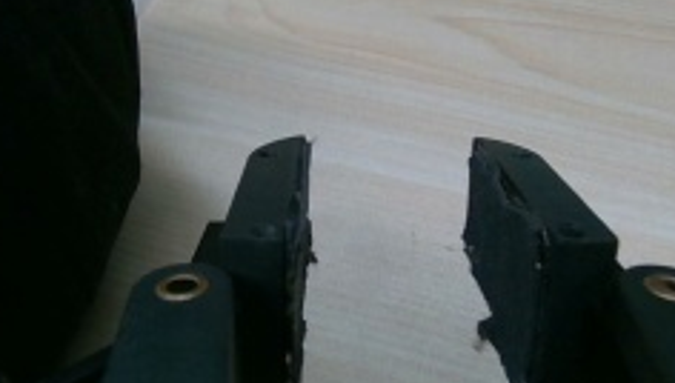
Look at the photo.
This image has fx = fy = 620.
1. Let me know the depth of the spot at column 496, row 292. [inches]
3.6in
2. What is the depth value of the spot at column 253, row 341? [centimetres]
7.8cm
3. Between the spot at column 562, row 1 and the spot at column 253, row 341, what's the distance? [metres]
0.190m
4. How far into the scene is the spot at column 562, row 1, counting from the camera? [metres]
0.220m
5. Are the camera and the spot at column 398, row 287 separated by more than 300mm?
No
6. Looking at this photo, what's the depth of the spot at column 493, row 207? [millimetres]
91mm
